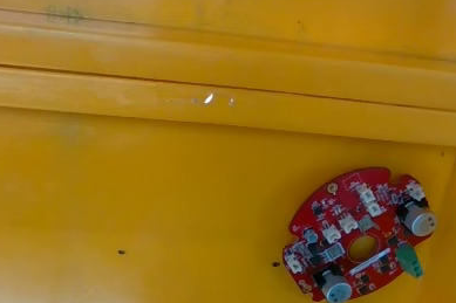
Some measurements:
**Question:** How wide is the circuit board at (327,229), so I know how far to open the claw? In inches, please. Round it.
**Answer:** Approximately 3 inches

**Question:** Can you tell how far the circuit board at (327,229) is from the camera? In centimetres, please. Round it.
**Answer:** Approximately 27 centimetres

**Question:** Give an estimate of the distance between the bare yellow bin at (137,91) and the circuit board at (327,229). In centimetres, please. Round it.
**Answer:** Approximately 14 centimetres

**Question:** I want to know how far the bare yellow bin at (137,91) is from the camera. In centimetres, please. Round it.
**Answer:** Approximately 18 centimetres

